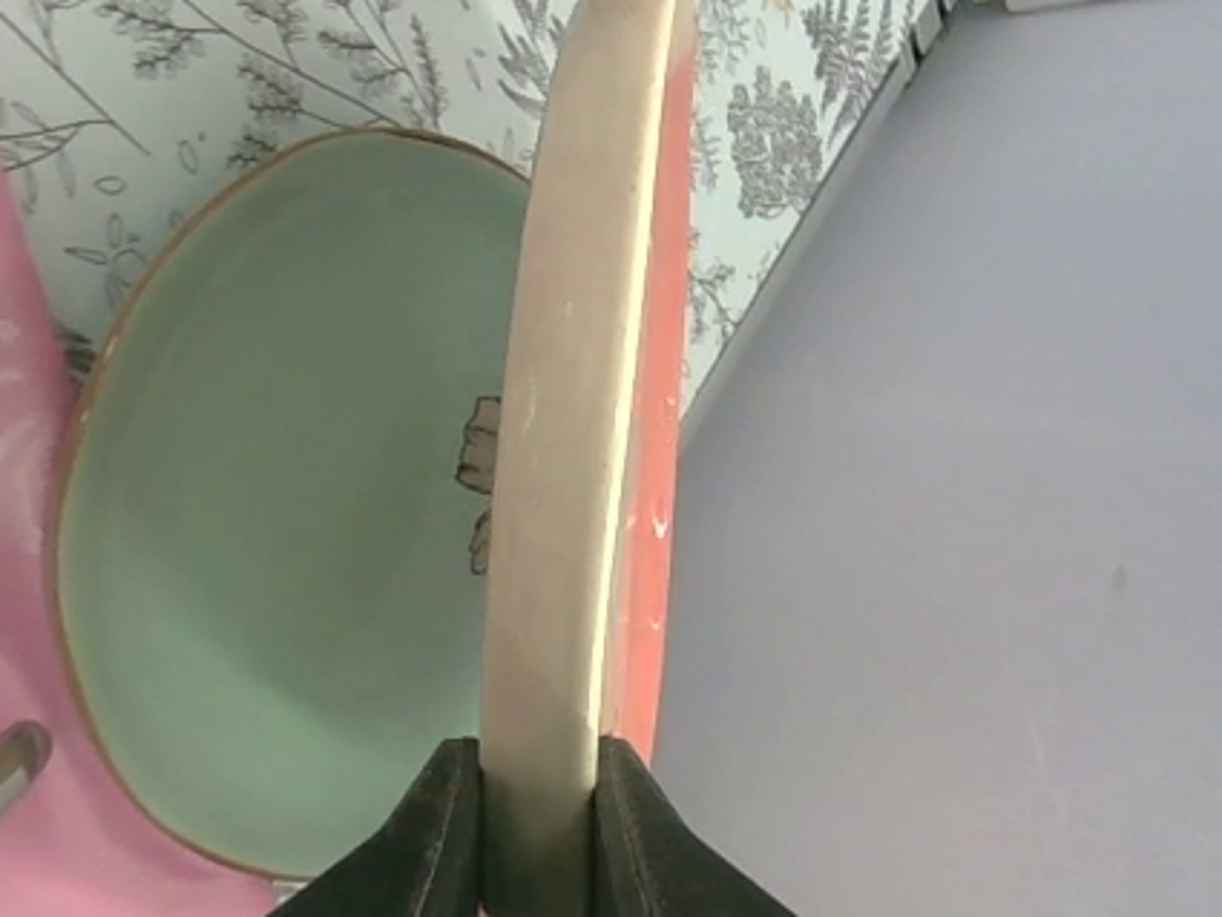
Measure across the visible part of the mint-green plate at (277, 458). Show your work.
Real size ≈ 17.6 cm
Opposite edges: (243, 866), (311, 145)
Apparent size = √((311 − 243)² + (866 − 145)²) = 724 px
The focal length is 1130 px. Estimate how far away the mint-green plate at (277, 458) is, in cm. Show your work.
Depth = focal length × real size ÷ apparent size = 1130 × 17.6 ÷ 724 = 27.5 cm
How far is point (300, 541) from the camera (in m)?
0.30
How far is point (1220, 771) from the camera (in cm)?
31.3
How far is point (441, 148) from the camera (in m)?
0.28
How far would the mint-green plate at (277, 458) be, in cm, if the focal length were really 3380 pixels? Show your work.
Depth = focal length × real size ÷ apparent size = 3380 × 17.6 ÷ 724 = 82.2 cm
